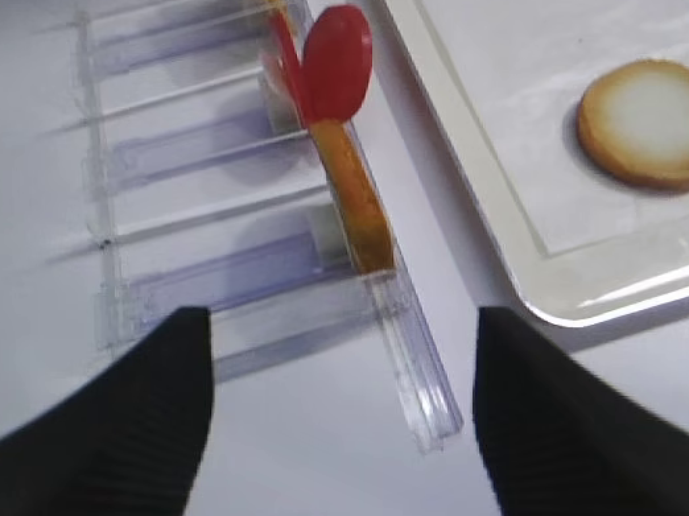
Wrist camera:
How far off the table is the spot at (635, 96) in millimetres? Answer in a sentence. It's 16 millimeters up.
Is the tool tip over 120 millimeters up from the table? Yes.
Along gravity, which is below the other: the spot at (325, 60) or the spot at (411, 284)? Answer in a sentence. The spot at (411, 284) is lower.
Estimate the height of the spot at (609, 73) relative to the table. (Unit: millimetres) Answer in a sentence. It's 17 millimeters up.
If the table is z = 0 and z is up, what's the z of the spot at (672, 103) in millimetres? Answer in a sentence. It's 16 millimeters up.
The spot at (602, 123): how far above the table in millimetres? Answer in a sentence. Its height is 16 millimeters.
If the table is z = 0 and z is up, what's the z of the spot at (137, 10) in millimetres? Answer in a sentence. Its height is 0 millimeters.
